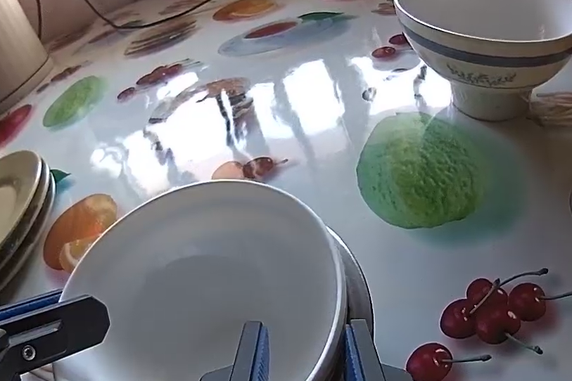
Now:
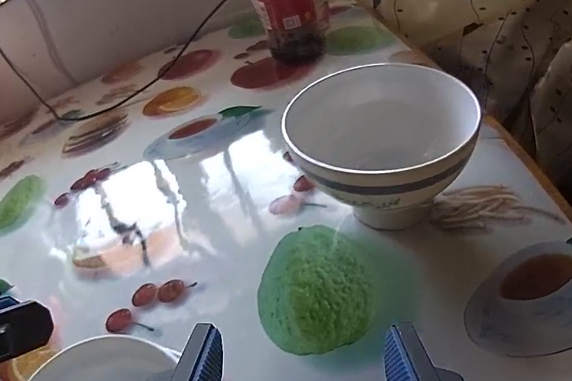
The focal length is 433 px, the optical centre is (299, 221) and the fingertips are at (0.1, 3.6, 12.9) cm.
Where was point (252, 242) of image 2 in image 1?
[345, 127]
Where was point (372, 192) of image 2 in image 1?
[490, 62]
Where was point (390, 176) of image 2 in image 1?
[511, 46]
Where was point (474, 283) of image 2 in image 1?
out of view
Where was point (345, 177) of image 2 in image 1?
[466, 44]
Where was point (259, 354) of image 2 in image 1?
[362, 227]
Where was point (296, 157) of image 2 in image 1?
[414, 26]
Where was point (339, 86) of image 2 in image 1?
out of view
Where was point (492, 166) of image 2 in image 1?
out of view
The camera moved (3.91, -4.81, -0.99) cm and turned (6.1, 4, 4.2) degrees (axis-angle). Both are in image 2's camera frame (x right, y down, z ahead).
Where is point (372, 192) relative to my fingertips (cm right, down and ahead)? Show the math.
Same point in image 1: (490, 62)
Lens distortion: too large to triangulate
Depth: about 20.8 cm
Right of the camera = (x - centre x) * depth / focal length = (372 - 299) * 20.8 / 433 = 3.5 cm
Down from the camera = (y - centre y) * depth / focal length = (192 - 221) * 20.8 / 433 = -1.4 cm
Offset = (right, down, depth) - fingertips = (3.5, -1.4, 20.8) - (0.1, 3.6, 12.9) = (3.4, -5.0, 7.9) cm
Between the fingers? no
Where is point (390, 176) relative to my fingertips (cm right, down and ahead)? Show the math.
Same point in image 1: (511, 46)
Lens distortion: too large to triangulate
Depth: about 19.7 cm
Right of the camera = (x - centre x) * depth / focal length = (390 - 299) * 19.7 / 433 = 4.1 cm
Down from the camera = (y - centre y) * depth / focal length = (176 - 221) * 19.7 / 433 = -2.0 cm
Offset = (right, down, depth) - fingertips = (4.1, -2.0, 19.7) - (0.1, 3.6, 12.9) = (4.0, -5.6, 6.8) cm
Between the fingers? no
